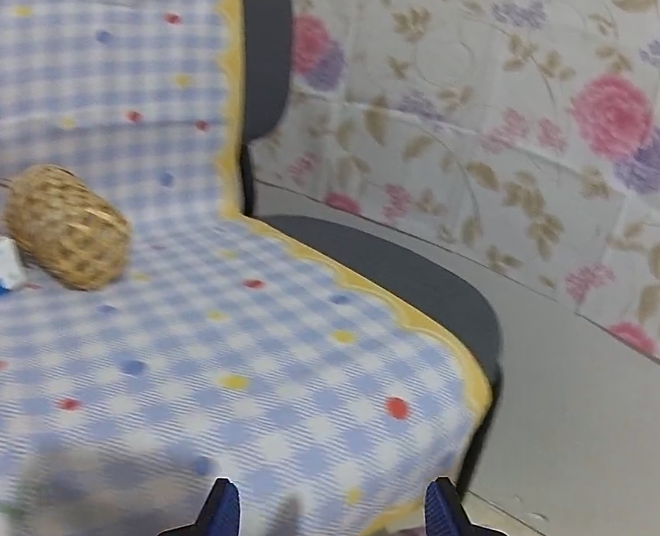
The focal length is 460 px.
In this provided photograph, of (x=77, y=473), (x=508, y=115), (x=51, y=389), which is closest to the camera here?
(x=77, y=473)

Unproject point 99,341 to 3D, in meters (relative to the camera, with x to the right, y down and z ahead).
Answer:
(-0.150, 0.041, 0.272)

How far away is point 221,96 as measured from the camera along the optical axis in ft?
1.641

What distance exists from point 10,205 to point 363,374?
13.75 inches

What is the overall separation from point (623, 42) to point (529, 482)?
0.699 meters

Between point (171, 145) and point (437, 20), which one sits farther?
point (437, 20)

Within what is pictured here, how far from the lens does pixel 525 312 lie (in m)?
0.625

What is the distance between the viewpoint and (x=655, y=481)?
1.728 feet

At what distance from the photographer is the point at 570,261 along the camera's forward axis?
0.568 metres

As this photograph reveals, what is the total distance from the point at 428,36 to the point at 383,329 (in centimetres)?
49.0

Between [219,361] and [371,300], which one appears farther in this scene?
[371,300]

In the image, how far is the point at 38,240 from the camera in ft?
1.061

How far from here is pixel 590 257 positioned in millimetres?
548

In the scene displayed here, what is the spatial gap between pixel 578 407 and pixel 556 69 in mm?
484

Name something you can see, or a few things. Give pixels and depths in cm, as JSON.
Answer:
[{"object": "blue checked cloth", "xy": [146, 391], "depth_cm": 23.4}, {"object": "woven wicker ball", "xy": [68, 226], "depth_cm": 30.7}]

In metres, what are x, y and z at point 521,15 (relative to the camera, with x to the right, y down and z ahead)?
(0.249, -0.358, 0.521)

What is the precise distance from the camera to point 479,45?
1.868ft

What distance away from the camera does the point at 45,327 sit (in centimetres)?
27.6
